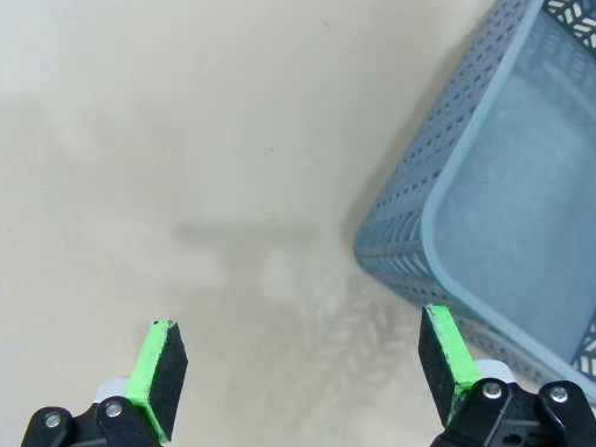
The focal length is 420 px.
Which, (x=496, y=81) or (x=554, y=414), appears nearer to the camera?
(x=554, y=414)

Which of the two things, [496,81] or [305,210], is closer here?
[496,81]

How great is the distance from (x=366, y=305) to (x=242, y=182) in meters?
0.105

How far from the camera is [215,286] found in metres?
0.242

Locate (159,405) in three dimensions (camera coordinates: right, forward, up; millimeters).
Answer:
(-37, 100, -47)

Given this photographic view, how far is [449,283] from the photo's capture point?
13.2cm

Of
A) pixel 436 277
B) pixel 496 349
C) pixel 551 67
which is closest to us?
pixel 436 277

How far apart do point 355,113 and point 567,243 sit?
188 millimetres

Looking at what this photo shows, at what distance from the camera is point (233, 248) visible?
246mm

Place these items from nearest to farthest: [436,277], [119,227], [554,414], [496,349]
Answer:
1. [554,414]
2. [436,277]
3. [496,349]
4. [119,227]

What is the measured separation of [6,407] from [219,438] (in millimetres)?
147

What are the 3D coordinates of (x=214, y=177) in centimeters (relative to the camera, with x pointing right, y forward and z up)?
(-5.0, 24.8, 2.7)

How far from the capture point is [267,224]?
0.250m

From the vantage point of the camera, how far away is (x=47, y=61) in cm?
23.8

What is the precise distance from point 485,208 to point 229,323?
0.182 m

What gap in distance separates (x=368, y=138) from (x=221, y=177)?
0.095m

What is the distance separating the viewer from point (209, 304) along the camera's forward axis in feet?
0.791

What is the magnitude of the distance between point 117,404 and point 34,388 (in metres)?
0.193

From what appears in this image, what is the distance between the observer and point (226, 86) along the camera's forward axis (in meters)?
0.254

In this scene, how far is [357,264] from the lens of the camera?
0.255 m

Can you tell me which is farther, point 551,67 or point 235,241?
point 551,67

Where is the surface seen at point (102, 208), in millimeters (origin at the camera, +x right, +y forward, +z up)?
(-117, 237, 9)

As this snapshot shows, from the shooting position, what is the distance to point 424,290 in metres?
0.180
